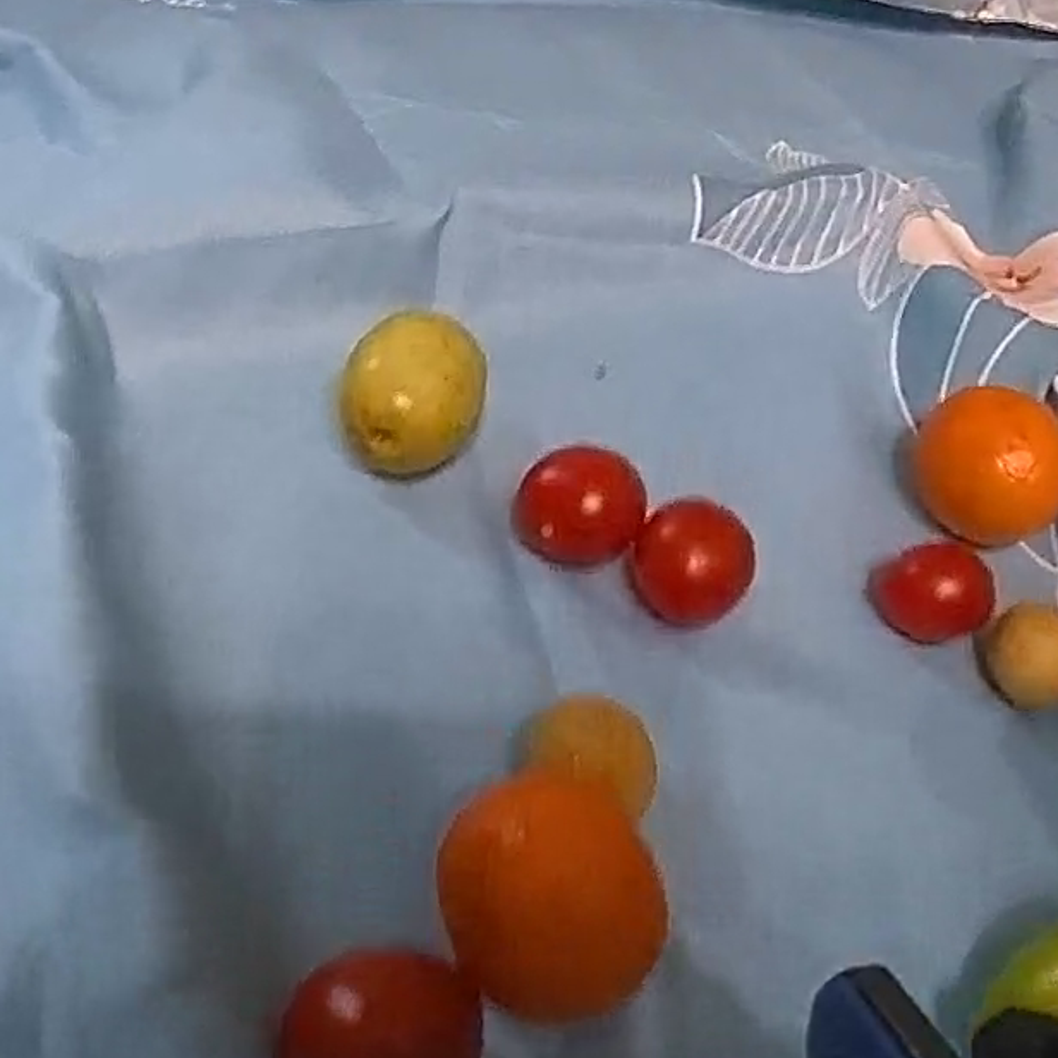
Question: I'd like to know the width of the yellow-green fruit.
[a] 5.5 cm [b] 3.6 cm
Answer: [b]

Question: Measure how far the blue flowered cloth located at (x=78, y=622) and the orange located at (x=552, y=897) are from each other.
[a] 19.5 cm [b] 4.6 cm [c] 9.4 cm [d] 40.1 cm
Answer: [c]

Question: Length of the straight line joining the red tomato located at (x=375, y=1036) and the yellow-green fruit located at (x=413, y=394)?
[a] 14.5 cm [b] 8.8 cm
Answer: [a]

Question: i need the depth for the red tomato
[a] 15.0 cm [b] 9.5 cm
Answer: [a]

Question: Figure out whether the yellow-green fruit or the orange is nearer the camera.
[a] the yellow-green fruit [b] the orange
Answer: [b]

